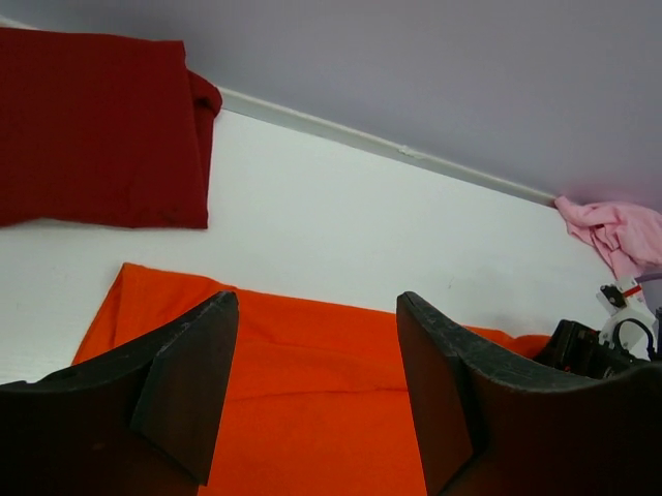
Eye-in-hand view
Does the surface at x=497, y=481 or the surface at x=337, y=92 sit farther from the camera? The surface at x=337, y=92 is more distant.
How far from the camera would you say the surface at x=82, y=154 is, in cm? The depth is 38.3cm.
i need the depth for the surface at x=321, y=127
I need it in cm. Close to 57.3cm.
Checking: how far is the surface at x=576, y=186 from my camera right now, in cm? 72.6cm.
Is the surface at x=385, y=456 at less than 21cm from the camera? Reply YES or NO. NO
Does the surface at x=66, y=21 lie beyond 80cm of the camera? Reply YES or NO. NO
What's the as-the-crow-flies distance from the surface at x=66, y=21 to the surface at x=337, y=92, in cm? My estimate is 31.9cm.
